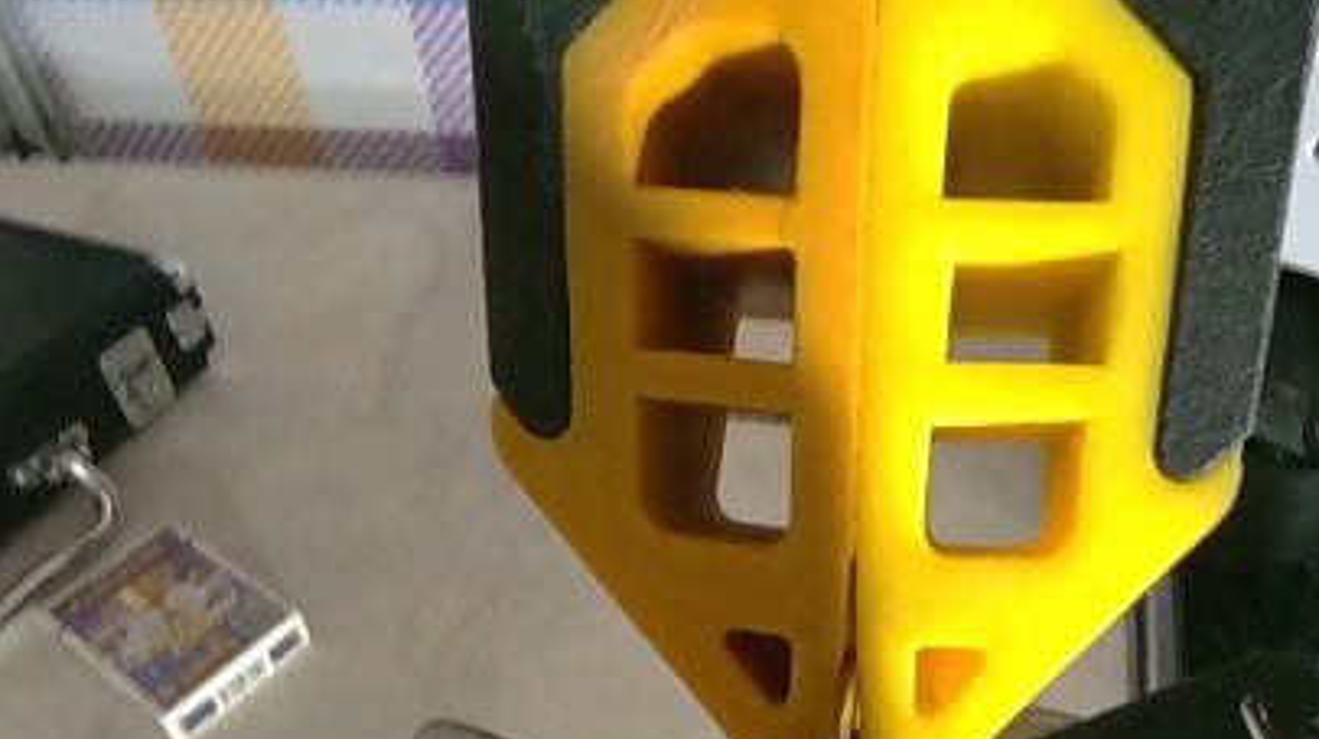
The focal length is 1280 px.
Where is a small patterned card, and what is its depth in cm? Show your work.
Pixel: (167, 623)
Opposite edges: (119, 683), (234, 568)
Span in the image = sqrt((234 - 119)^2 + (683 - 568)^2) = 163 px
Real span: about 5.7 cm
Distance = focal length * real span / span in the image = 1280 * 5.7 / 163 = 44.8 cm
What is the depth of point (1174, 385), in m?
0.082
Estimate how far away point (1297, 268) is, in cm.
39.6
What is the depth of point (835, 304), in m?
0.081
